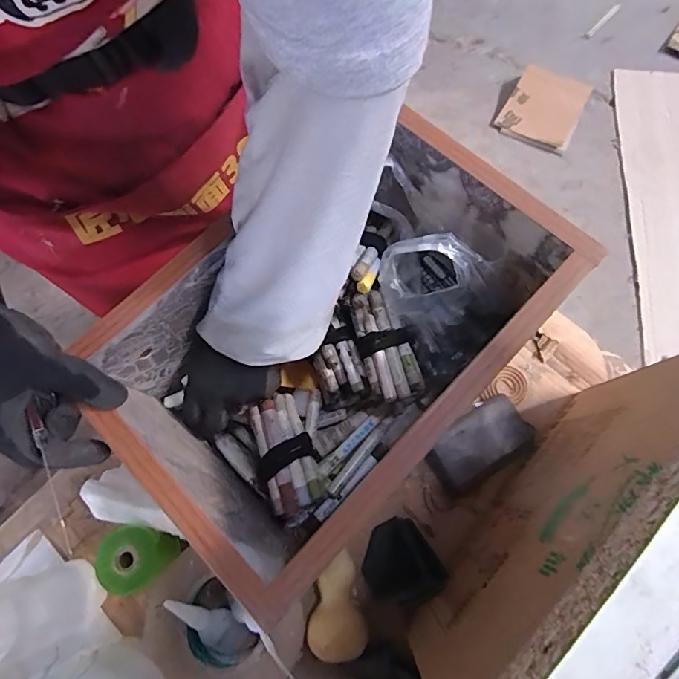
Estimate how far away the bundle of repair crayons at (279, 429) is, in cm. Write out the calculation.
Edge pixels: (266, 399), (303, 509)
Real span ≈ 10.9 cm
Span in the image = √((303 - 266)² + (509 - 399)²) = 116 px
Focal length ≈ 440 px
Distance = focal length · real span / span in the image = 440 · 10.9 / 116 = 41.3 cm
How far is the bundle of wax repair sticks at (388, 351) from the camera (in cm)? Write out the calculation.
Edge pixels: (367, 292), (403, 400)
Real span ≈ 11.1 cm
Span in the image = √((403 - 367)² + (400 - 292)²) = 114 px
Distance = focal length · real span / span in the image = 440 · 11.1 / 114 = 42.8 cm
